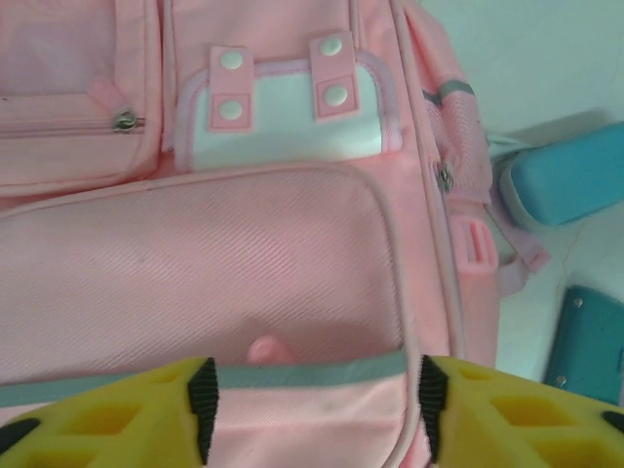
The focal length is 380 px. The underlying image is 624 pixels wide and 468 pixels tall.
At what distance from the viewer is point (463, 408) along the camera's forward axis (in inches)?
2.81

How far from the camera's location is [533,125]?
0.390 m

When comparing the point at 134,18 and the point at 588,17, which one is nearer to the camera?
the point at 134,18

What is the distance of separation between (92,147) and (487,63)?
0.370 meters

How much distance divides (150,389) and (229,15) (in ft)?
0.876

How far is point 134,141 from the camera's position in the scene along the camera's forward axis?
240 mm

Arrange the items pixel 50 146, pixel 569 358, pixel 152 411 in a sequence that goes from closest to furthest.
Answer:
pixel 152 411
pixel 50 146
pixel 569 358

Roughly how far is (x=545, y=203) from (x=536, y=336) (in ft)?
0.413

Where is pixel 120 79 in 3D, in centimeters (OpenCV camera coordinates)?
(-12.4, -9.9, 24.4)

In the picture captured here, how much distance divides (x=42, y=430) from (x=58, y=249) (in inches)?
6.76

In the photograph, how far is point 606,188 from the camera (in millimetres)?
355

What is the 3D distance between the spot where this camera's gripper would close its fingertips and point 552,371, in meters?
0.345

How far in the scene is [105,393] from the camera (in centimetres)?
7.3

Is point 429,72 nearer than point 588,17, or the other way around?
point 429,72

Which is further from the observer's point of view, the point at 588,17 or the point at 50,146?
the point at 588,17

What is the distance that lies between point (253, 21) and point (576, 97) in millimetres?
356

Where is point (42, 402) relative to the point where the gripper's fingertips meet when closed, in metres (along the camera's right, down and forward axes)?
(-0.131, 0.046, 0.088)

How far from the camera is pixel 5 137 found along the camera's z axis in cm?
22.5

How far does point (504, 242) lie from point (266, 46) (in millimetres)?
274

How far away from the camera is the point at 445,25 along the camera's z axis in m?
0.384

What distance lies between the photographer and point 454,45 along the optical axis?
38.4 cm

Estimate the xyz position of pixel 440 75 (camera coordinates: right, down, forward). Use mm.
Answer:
(84, -103, 250)

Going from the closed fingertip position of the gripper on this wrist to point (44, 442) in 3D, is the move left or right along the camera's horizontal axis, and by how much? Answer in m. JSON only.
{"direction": "left", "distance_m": 0.043}

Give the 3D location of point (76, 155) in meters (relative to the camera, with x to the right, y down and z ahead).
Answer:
(-0.144, -0.048, 0.232)

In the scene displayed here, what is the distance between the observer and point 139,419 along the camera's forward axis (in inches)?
2.52

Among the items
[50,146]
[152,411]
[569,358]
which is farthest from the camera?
[569,358]

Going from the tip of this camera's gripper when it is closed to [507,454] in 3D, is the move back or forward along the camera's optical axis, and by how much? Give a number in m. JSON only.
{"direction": "back", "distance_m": 0.037}
